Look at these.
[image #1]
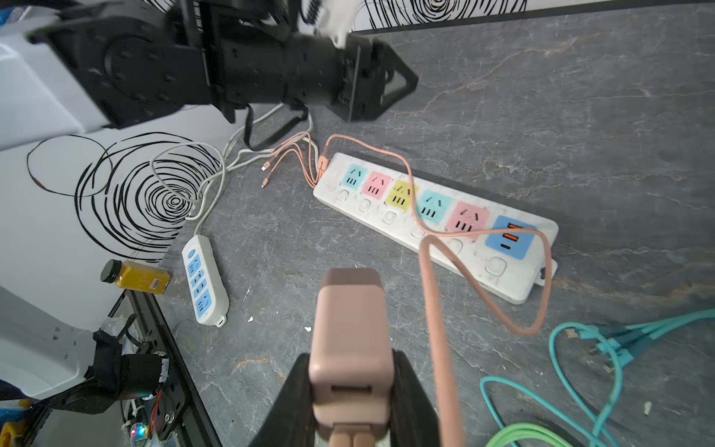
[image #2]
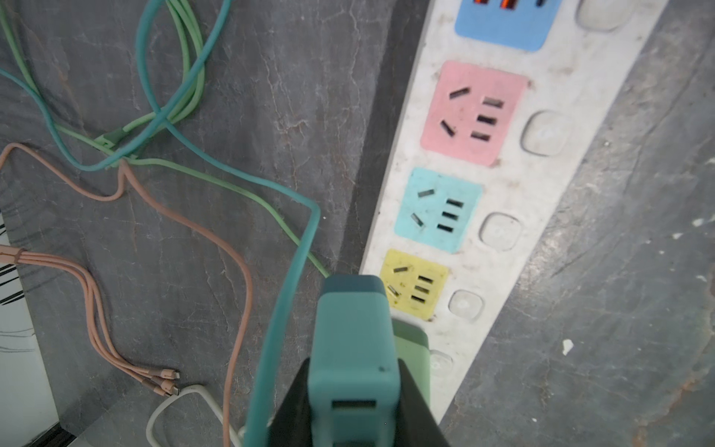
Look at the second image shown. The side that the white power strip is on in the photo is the right.
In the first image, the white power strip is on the left.
